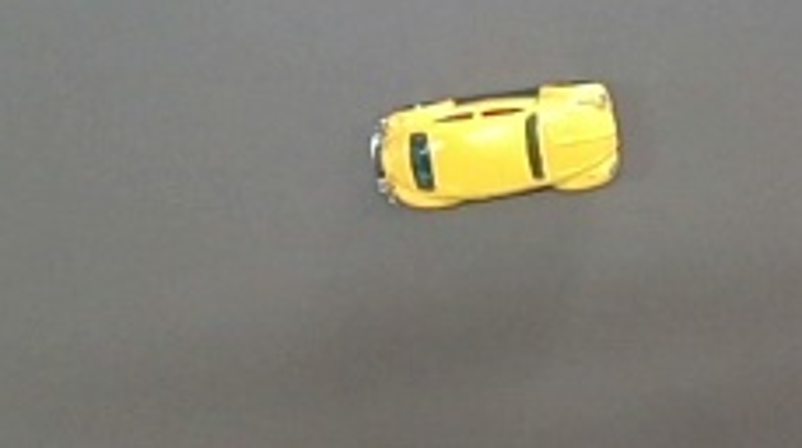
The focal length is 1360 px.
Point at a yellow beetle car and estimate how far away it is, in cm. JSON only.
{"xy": [492, 145], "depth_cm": 59.5}
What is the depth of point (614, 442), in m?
0.66
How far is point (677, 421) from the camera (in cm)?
65.4
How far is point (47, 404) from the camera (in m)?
0.64
